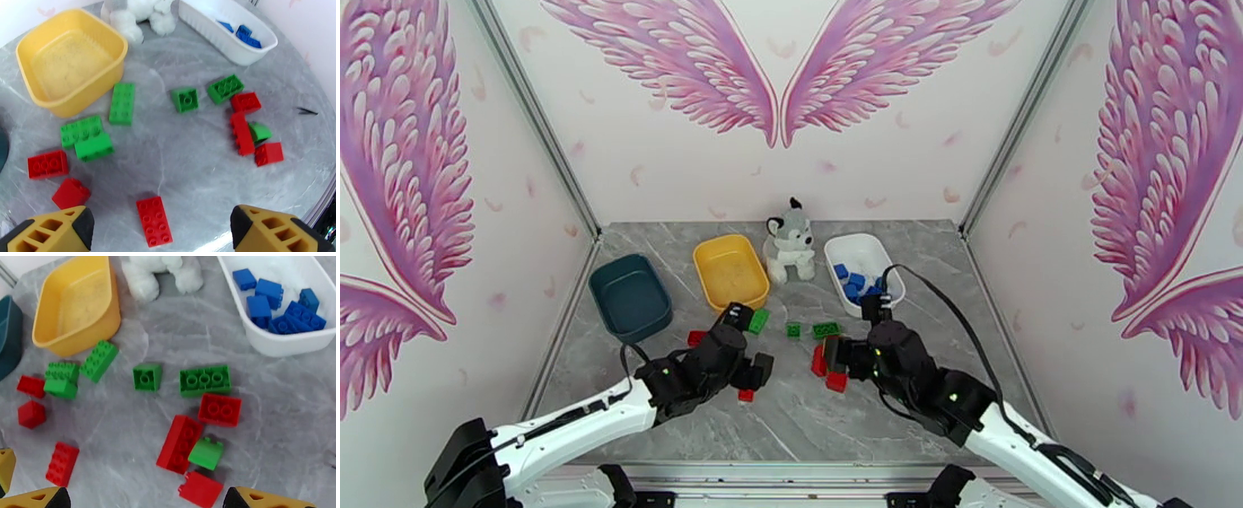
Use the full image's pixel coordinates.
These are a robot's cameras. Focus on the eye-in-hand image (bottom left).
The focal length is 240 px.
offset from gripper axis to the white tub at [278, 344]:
15.2 cm to the right, then 1.7 cm up
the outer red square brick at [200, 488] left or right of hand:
right
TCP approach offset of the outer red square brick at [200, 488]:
9.2 cm
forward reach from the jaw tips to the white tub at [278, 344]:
17.3 cm
